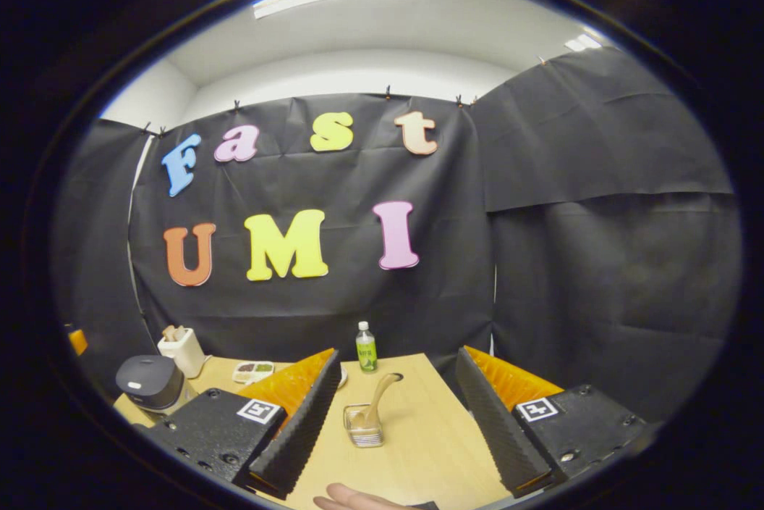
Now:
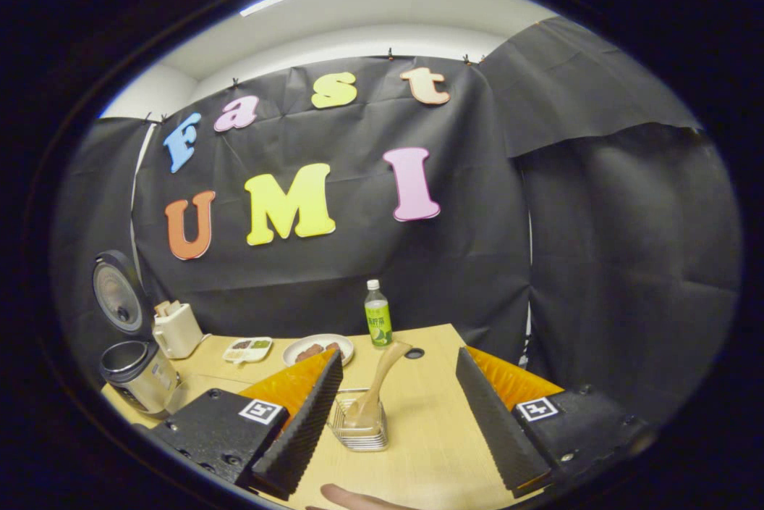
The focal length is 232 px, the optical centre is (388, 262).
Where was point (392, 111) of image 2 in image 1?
[384, 160]
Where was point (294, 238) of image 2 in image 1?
[290, 278]
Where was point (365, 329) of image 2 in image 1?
[355, 358]
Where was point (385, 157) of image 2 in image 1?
[375, 210]
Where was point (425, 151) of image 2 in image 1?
[410, 205]
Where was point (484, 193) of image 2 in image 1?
[458, 242]
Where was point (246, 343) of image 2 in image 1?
[250, 366]
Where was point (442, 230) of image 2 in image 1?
[420, 274]
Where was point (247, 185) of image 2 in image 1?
[246, 222]
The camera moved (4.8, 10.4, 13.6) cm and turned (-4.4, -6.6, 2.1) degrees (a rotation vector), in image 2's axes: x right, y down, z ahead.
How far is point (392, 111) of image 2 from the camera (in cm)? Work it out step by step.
In image 1: (384, 160)
Lens distortion: too large to triangulate
Depth ≈ 69.4 cm
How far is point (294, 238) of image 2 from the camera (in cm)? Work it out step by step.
In image 1: (290, 278)
Lens distortion: small
With the camera's turn undone = (290, 278) rotated by (4.4, 6.6, -2.1) degrees = (321, 263)
Shift in x = 321 − 294 = 27 px
Pixels from centre = 321 − 388 = -67 px
Depth = (focal length × move right − pixels from centre × move ahead) ÷ shift = (232 × 4.8 − (-67) × 13.6) ÷ 27 = (1113.6 − (-911.2)) ÷ 27 = 2024.8 ÷ 27 = 75.0 cm
